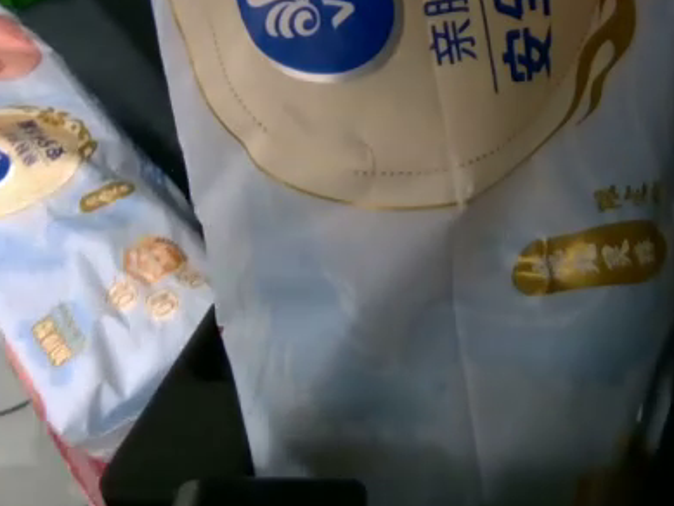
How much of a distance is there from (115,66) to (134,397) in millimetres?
308

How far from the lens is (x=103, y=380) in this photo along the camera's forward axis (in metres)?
0.19

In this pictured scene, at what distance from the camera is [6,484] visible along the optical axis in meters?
1.17

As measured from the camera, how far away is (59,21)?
0.44 meters

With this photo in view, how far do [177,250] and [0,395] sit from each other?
1217 millimetres

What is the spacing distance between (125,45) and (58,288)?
0.955 feet

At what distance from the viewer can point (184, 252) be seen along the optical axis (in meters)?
0.22

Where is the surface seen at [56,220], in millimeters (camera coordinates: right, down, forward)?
(-99, -11, 213)

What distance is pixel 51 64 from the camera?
0.884ft

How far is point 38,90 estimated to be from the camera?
10.09 inches

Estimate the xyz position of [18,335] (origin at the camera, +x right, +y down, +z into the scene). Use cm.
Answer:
(-10.1, 2.6, 19.3)

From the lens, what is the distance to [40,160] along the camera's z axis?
8.91 inches

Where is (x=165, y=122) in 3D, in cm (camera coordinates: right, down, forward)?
(-11.6, -8.9, 40.0)

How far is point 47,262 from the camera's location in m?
0.20

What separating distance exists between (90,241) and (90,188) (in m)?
0.02

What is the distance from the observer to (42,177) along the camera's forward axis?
8.73 inches

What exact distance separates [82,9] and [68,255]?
0.32 metres
